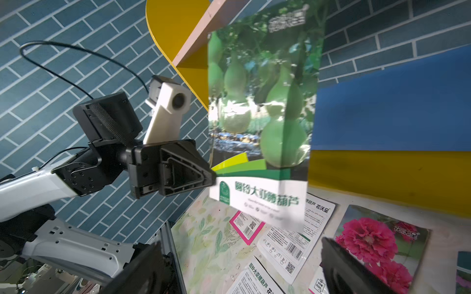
From the camera's view, if a tape measure were pulled out from the gripper to reach the crimson bloom at (367,237), which way would it extend, right or left?
Options: right | left
right
Suppose a sound pulse were emitted from the camera. Which would it hit later, the pink-edged packet at (247,225) or the crimson bloom at (367,237)?
Options: the crimson bloom | the pink-edged packet
the pink-edged packet
If the crimson bloom at (367,237) and the pink-edged packet at (247,225) swapped places, on which side of the crimson bloom at (367,237) would the pink-edged packet at (247,225) then be in the image, left or right?
Options: right | left
right
